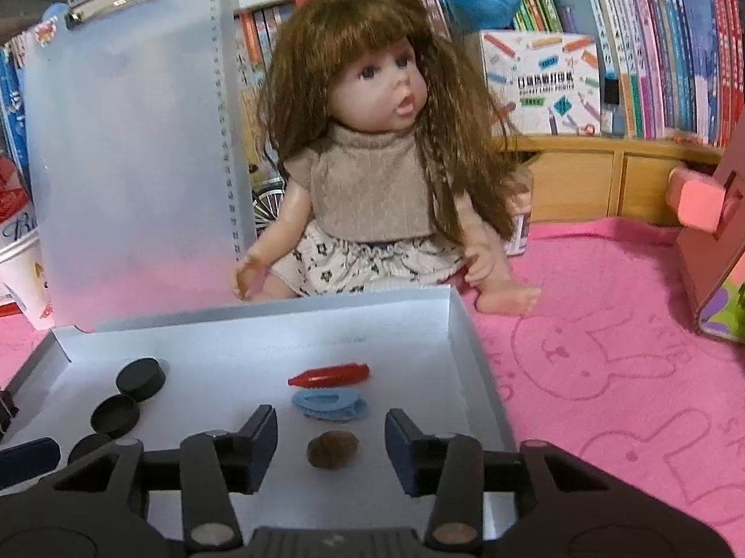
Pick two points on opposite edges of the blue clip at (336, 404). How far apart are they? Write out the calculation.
Actual span ≈ 3.8 cm
Opposite edges: (294, 404), (366, 404)
Span in the image = 366 - 294 = 72 px
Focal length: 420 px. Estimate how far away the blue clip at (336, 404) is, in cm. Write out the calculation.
Distance = focal length × actual span / span in the image = 420 × 3.8 / 72 = 22.2 cm
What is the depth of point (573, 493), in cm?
6.1
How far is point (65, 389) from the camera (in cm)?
25.3
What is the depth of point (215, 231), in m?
0.30
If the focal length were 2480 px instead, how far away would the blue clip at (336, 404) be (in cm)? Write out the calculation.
Distance = focal length × actual span / span in the image = 2480 × 3.8 / 72 = 130.9 cm
